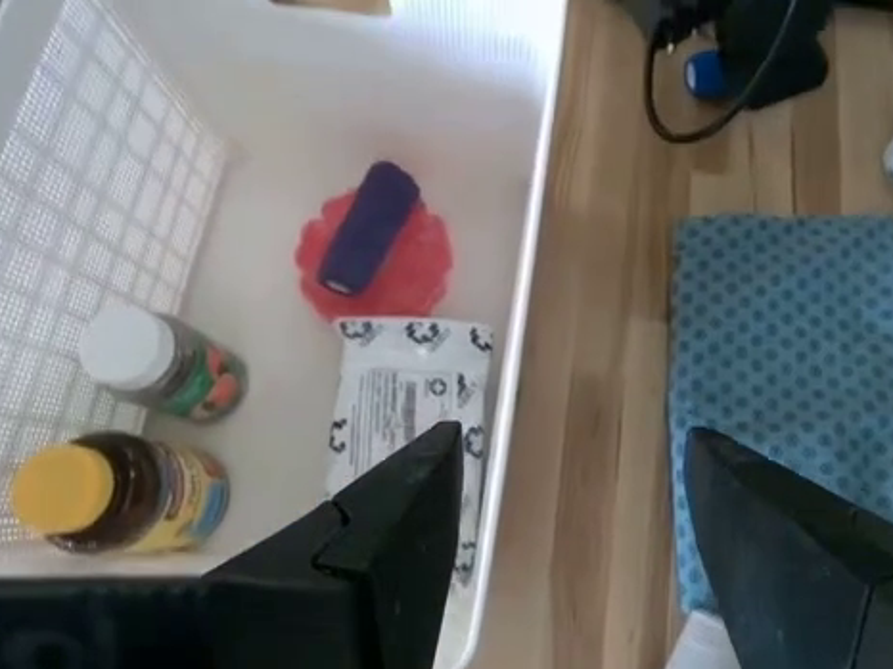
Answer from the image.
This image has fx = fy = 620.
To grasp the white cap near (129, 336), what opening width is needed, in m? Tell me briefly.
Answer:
Roughly 0.053 m.
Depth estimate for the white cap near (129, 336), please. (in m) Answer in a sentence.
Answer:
Its depth is about 0.378 m.
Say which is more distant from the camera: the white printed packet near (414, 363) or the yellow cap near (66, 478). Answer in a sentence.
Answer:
The white printed packet is further.
